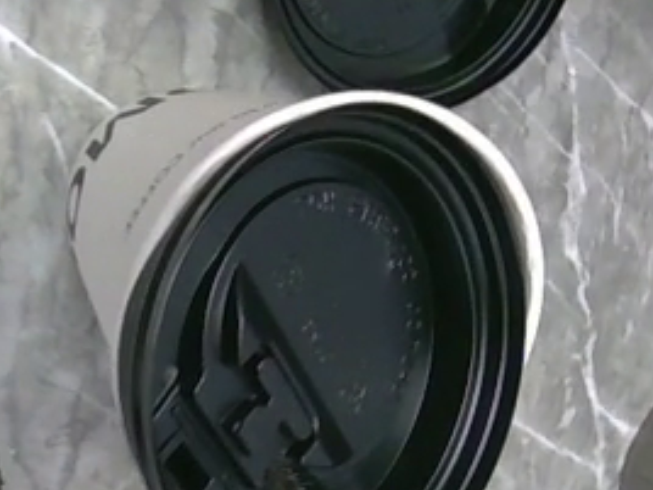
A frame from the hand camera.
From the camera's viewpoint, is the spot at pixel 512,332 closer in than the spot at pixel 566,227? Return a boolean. True
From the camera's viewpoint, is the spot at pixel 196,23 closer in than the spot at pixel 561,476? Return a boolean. True
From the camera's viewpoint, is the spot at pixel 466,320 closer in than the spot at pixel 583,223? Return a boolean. True
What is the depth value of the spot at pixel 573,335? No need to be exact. 14 inches
